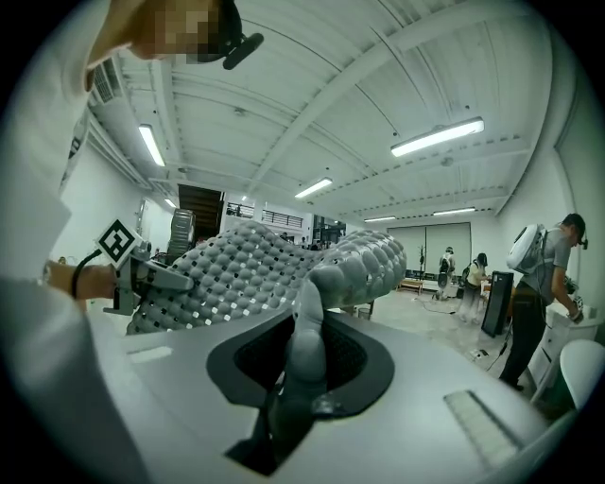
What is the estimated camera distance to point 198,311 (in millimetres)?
221

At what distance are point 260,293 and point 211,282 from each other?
104 millimetres

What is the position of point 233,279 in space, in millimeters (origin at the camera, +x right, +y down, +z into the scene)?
(-148, 81, 277)

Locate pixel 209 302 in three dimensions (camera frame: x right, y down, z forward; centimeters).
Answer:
(-18.4, 11.9, 23.5)

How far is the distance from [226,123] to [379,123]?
2.421 meters

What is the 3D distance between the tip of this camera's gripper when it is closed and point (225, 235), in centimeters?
29.0

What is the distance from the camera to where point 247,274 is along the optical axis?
29.4cm

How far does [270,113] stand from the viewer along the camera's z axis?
5.467 feet

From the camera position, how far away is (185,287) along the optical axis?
8.52 inches

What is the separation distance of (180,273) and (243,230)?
17.5 centimetres

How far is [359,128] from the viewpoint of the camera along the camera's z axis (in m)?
1.767

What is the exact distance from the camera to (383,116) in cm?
141.4

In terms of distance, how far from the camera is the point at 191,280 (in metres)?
0.231

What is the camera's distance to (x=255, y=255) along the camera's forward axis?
322 millimetres

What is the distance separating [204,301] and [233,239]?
0.489 ft

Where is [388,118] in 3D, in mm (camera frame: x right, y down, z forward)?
(1142, -1669, 1416)

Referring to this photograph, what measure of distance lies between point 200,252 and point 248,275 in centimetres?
11.7

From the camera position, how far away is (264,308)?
0.271 meters

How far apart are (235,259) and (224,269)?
3.3cm
